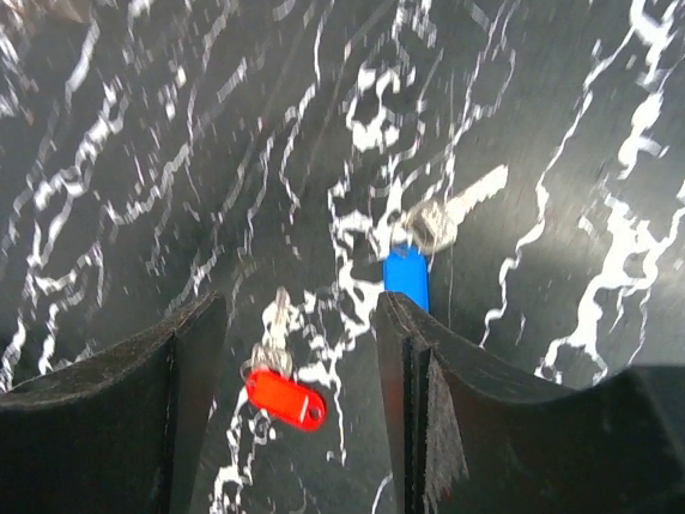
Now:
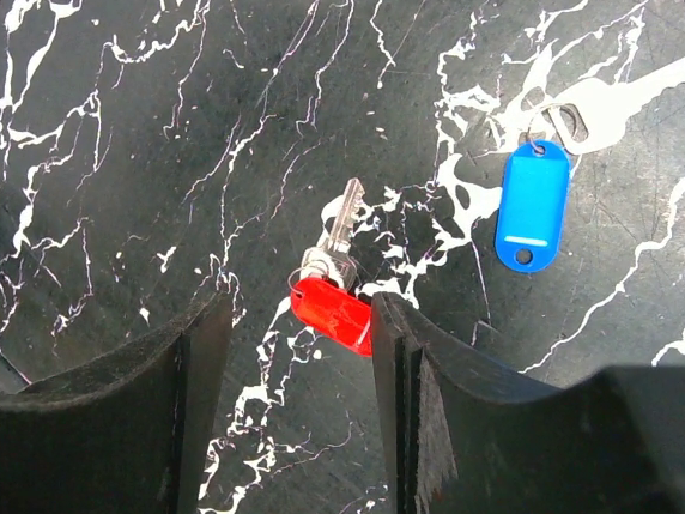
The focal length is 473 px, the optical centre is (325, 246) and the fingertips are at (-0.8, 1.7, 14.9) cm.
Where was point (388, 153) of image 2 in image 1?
[303, 267]
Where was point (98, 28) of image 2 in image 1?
[99, 200]
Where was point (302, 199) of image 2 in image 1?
[247, 309]
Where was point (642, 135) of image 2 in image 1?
[469, 237]
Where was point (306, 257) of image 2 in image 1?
[255, 353]
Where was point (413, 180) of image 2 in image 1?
[323, 285]
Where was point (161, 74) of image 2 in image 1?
[143, 228]
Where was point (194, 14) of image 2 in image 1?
[164, 185]
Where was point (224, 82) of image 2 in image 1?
[186, 228]
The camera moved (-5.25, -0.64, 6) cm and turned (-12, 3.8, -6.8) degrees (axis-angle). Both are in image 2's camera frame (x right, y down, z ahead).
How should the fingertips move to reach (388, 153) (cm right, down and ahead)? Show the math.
Match in image 1: (303, 267)
Lens distortion: small
With the camera's turn undone = (303, 267) rotated by (12, -3.8, 6.8) degrees = (274, 163)
Parallax in x = 274 − 388 = -114 px
Pixels from centre = 274 − 325 = -51 px
Depth = (focal length × move right − pixels from centre × move ahead) ÷ parallax = (473 × (-5.25) − (-51) × 6) ÷ (-114) = (-2483.25 − (-306)) ÷ (-114) = -2177.25 ÷ (-114) = 19.1 cm
Right of the camera = (x − centre x) × depth ÷ focal length = (388 − 325) × 19.1 ÷ 473 = 2.5 cm
Down from the camera = (y − centre y) × depth ÷ focal length = (153 − 246) × 19.1 ÷ 473 = -3.8 cm
From the fingertips = (right, down, depth) − fingertips = (2.5, -3.8, 19.1) − (-0.8, 1.7, 14.9) = (3.3, -5.5, 4.2) cm
Is that point where the fingertips would close? no
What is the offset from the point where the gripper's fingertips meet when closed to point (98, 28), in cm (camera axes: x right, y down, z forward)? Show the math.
Match in image 1: (99, 200)
Lens distortion: small
With the camera's turn undone = (99, 200) rotated by (12, -3.8, 6.8) degrees = (60, 61)
Parallax in x = 60 − 98 = -38 px
Pixels from centre = 60 − 325 = -265 px
Depth = (focal length × move right − pixels from centre × move ahead) ÷ parallax = (473 × (-5.25) − (-265) × 6) ÷ (-38) = (-2483.25 − (-1590)) ÷ (-38) = -893.25 ÷ (-38) = 23.5 cm
Right of the camera ≈ -11.4 cm
Down from the camera ≈ -10.9 cm
From the fingertips = (right, down, depth) − fingertips = (-11.4, -10.9, 23.5) − (-0.8, 1.7, 14.9) = (-10.6, -12.6, 8.6) cm
Is that point where the fingertips would close? no
